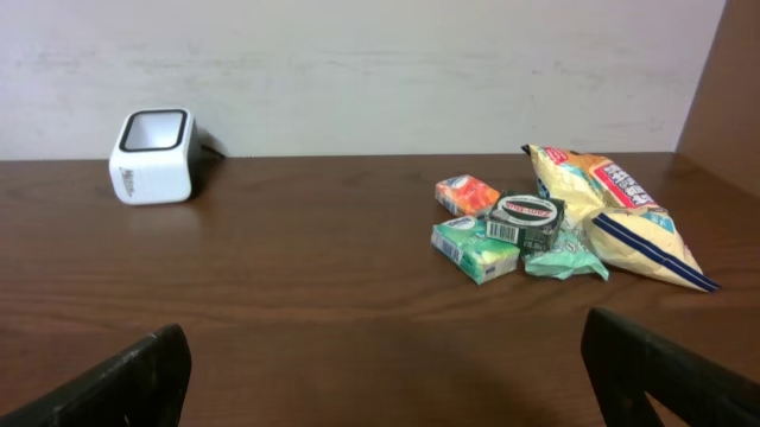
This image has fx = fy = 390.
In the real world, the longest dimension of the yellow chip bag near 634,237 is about 20 cm.
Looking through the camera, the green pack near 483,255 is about 36 cm away.
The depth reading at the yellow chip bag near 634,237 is 34 cm.
